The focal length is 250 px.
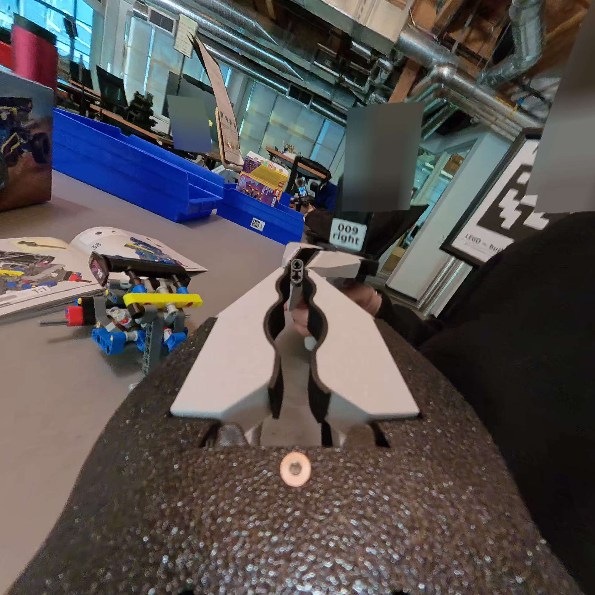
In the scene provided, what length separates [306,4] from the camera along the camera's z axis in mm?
2802

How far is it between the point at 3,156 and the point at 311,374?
1.363ft

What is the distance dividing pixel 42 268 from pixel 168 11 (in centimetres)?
744.9

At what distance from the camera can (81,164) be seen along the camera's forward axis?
0.470m

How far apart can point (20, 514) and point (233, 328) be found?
12.9cm

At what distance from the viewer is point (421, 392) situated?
0.069 m

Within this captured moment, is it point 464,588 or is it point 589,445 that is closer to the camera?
point 464,588

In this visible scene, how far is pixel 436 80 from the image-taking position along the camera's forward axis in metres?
2.730

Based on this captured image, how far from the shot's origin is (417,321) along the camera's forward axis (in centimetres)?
35.4

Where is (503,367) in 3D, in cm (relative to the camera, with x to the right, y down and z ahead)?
(17.4, 5.9, 21.1)

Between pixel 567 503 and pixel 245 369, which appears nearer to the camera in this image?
pixel 245 369

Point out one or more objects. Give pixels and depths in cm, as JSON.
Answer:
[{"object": "grey table", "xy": [225, 244], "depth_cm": 52.1}]

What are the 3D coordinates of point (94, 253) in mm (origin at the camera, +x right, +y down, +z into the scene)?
(-142, -31, 175)

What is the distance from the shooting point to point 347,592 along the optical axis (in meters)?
0.037

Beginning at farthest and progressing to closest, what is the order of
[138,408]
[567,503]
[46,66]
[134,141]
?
[134,141] > [46,66] > [567,503] > [138,408]

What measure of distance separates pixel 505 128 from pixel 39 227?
4.320 meters

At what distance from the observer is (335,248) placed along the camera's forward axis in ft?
0.833

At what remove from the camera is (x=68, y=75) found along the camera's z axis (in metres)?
3.699
